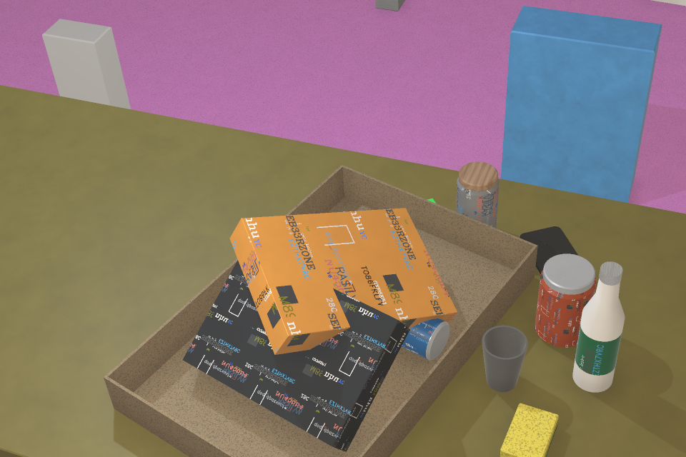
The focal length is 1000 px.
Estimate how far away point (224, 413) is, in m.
1.51
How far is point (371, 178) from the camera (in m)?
1.79
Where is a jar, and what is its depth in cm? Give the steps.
Location: (478, 192)
Edge pixels: (475, 219), (479, 161)
Span in pixels = sqrt((479 - 475)^2 + (219 - 161)^2) = 58 px
Real span: about 9.8 cm
Depth = focal length * real span / span in pixels = 1000 * 9.8 / 58 = 169.0 cm
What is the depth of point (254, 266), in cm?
146.0
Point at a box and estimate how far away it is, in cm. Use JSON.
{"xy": [302, 379], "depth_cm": 144.6}
